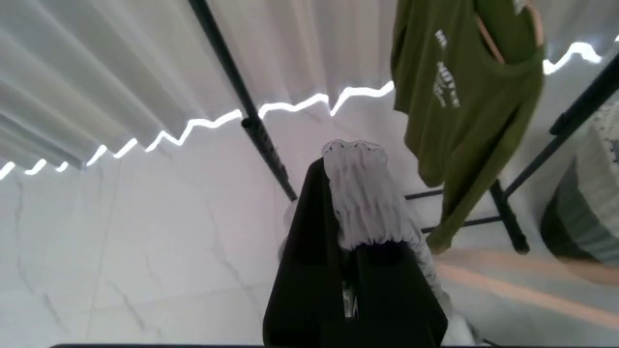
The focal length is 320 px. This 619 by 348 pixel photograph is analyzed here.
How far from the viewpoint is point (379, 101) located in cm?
148.1

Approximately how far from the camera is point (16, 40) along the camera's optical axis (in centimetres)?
103.6

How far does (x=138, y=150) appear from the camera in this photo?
161.3 centimetres

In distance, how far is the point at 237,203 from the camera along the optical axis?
137.8 cm

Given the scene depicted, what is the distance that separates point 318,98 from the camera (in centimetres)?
152.6

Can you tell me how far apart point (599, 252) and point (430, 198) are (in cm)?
50.7

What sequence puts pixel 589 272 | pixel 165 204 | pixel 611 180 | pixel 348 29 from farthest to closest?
pixel 165 204 > pixel 348 29 > pixel 589 272 > pixel 611 180

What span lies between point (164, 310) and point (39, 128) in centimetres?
101.1

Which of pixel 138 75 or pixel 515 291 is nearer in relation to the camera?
pixel 515 291

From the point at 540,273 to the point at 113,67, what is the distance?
1717 millimetres

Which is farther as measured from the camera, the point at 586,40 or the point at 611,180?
the point at 586,40

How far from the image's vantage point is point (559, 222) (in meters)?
0.969

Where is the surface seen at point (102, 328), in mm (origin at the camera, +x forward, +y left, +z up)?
(1237, 827, -617)

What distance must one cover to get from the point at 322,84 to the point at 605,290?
1.277m

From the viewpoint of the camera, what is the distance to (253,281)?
1218 millimetres

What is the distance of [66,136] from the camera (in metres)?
1.482

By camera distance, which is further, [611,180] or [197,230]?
[197,230]

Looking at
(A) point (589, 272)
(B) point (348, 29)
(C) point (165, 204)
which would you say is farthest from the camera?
(C) point (165, 204)

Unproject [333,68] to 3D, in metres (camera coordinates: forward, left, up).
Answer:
(1.366, -0.111, 0.468)

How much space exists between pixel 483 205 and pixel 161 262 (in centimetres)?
132.4

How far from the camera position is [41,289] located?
136.1 centimetres

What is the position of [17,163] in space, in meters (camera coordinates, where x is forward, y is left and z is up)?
(1.597, 1.503, 0.057)

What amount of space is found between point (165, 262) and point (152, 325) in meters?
0.242
